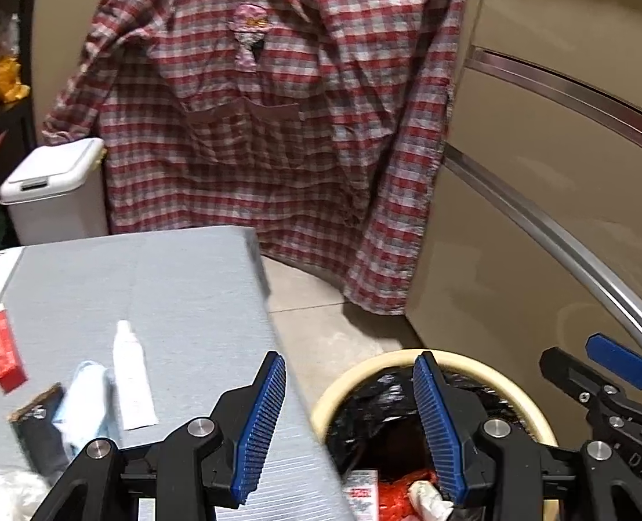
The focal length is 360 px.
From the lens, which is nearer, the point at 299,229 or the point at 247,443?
the point at 247,443

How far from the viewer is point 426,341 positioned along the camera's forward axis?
2.109 ft

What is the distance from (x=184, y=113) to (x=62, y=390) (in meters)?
0.630

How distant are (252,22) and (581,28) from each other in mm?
590

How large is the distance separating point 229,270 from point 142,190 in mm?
510

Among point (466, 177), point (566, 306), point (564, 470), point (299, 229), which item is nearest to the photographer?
point (564, 470)

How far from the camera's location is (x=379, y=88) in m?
0.540

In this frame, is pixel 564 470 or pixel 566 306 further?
pixel 566 306

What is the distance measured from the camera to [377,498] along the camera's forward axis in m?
0.393

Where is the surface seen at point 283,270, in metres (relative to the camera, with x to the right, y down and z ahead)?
(-0.096, 0.027, 0.922)

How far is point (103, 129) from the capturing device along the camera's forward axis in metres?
0.645

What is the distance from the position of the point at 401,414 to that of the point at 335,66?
0.526m

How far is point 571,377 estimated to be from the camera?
0.135 meters

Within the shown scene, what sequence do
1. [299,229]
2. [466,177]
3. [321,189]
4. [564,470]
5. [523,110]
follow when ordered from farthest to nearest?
[299,229] > [321,189] > [466,177] > [523,110] > [564,470]

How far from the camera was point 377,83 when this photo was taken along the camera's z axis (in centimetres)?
53.3

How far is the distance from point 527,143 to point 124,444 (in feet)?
1.792

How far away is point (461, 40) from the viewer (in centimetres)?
46.5

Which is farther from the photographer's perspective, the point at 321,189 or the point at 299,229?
the point at 299,229

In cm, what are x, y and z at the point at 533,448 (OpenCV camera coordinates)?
(4.5, 4.1, 5.9)

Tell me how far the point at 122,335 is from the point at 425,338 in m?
0.522

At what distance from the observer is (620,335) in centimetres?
28.0

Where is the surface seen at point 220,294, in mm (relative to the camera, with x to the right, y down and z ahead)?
(-114, 37, 389)

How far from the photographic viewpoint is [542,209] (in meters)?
0.379
